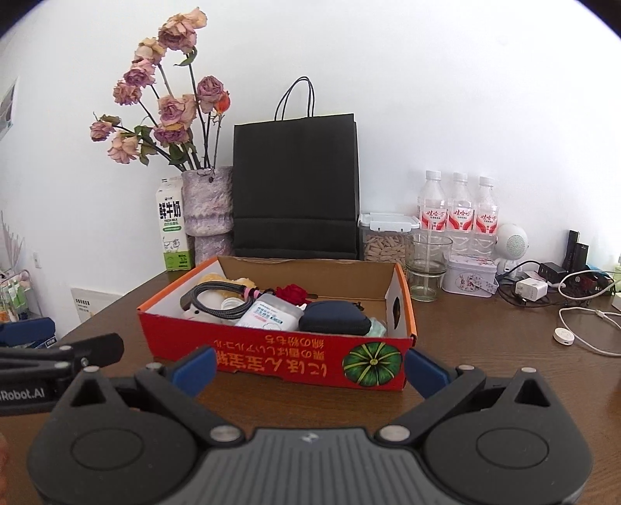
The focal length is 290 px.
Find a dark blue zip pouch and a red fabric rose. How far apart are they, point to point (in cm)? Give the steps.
Dark blue zip pouch: at (335, 320), depth ≈ 27.7 cm
Red fabric rose: at (293, 291), depth ≈ 43.8 cm
Offset across the image ≈ 5.5 cm
Depth offset = 43.8 − 27.7 = 16.1 cm
Distance = √(offset across the image² + depth offset²) = √(5.5² + 16.1²) = 17.0 cm
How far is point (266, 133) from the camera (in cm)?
51.2
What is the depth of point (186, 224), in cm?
60.0
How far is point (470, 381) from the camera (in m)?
0.075
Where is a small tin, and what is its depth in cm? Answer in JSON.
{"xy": [469, 276], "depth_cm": 48.6}
